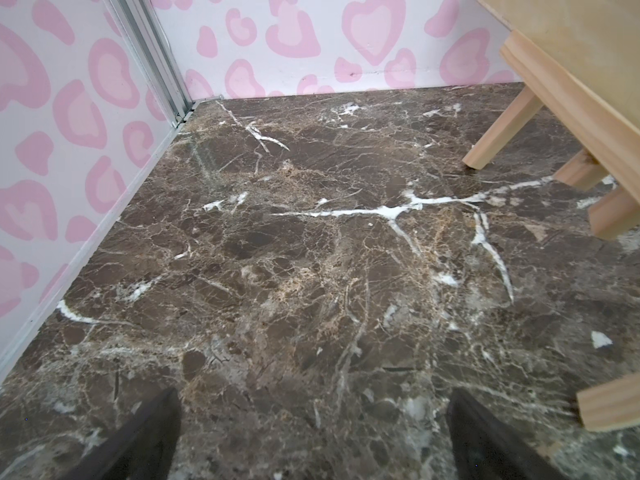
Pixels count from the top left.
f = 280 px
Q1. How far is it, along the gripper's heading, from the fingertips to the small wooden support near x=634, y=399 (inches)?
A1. ~0.9 inches

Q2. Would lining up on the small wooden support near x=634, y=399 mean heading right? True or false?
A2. true

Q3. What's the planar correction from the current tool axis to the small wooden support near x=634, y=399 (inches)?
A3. 6.0 inches to the right and 1.2 inches down

